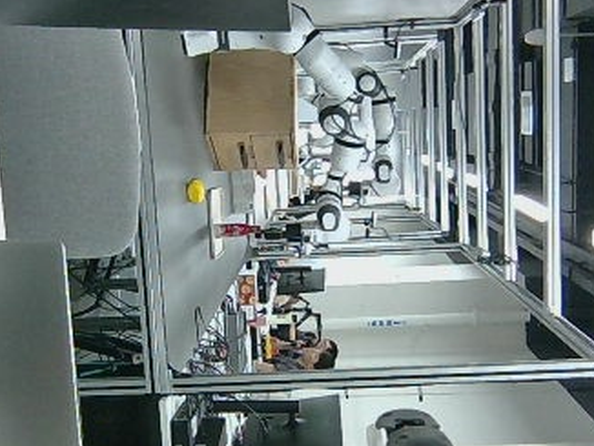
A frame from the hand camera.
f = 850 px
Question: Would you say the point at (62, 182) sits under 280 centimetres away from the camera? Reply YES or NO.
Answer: YES

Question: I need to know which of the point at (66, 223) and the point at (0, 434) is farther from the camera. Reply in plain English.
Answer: For the point at (66, 223) versus the point at (0, 434), the deeper object is the point at (66, 223).

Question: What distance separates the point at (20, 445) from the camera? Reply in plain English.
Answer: The point at (20, 445) has a depth from the camera of 86.1 centimetres.

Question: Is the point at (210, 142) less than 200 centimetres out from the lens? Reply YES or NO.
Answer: NO

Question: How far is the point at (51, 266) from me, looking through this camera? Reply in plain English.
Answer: The depth at the point at (51, 266) is 84.4 centimetres.

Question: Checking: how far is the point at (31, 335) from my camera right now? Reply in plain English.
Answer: The camera is separated from the point at (31, 335) by 85.0 centimetres.

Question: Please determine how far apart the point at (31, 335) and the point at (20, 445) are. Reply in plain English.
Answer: Taking depth into account, the point at (31, 335) and the point at (20, 445) are 11.9 centimetres apart.

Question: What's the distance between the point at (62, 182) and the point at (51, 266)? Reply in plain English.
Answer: The real-world distance between the point at (62, 182) and the point at (51, 266) is approximately 43.9 centimetres.

